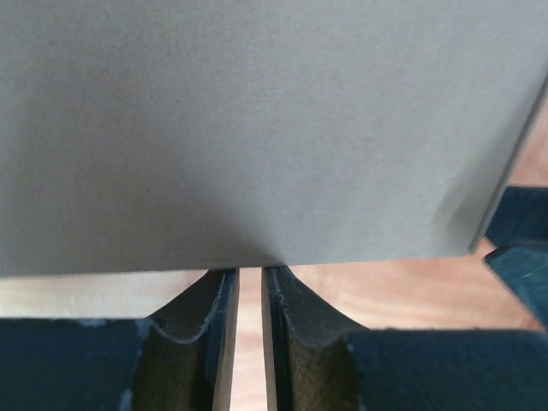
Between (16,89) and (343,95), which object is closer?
(16,89)

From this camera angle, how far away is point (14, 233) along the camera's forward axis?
0.323ft

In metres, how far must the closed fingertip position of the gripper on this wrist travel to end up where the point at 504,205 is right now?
0.132

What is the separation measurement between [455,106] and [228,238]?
0.289 feet

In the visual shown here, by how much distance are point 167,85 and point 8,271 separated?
0.070 metres

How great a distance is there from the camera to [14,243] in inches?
3.91

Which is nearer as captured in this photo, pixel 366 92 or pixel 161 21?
pixel 161 21

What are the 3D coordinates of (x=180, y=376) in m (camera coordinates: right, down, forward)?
(-0.012, 0.022, 0.048)

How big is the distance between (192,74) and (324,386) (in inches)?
3.19

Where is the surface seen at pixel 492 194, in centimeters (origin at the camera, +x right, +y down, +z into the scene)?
(8.9, -0.4, 15.4)

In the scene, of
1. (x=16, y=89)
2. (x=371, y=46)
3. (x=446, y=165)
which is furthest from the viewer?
(x=446, y=165)

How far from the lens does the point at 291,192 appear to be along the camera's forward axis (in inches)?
4.67

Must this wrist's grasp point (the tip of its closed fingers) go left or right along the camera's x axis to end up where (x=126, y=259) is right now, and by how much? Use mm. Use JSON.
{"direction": "left", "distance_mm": 35}

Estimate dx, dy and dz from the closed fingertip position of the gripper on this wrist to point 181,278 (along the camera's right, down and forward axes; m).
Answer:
(-0.035, 0.016, 0.026)

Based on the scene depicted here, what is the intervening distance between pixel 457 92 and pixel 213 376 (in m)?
0.117

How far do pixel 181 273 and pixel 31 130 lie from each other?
10.0 centimetres

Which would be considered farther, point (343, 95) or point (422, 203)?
point (422, 203)

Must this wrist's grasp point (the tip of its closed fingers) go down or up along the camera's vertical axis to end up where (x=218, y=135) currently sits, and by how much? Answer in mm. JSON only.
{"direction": "up", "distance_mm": 39}

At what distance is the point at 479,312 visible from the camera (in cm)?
37.4

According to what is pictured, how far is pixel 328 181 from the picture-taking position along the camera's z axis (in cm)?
12.2

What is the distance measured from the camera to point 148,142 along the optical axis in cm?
10.0

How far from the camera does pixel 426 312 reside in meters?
0.317

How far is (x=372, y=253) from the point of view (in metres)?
0.141

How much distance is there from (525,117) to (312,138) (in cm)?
8.8

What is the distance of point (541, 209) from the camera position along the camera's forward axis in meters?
0.185

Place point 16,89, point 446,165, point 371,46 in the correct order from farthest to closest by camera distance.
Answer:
point 446,165
point 371,46
point 16,89

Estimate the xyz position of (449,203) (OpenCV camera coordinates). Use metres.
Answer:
(0.068, -0.001, 0.146)
